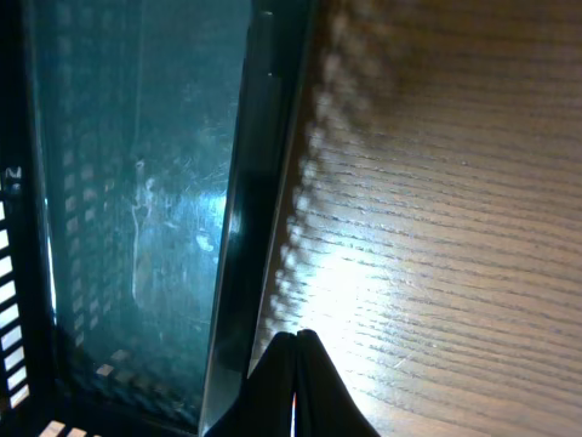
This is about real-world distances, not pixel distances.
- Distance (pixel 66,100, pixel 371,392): 17.6 centimeters
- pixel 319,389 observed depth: 6.8 centimeters
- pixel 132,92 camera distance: 14.4 centimeters
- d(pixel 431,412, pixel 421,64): 14.4 centimeters
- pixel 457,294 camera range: 14.9 centimeters
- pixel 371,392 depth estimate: 17.5 centimeters
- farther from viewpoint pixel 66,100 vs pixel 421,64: pixel 66,100
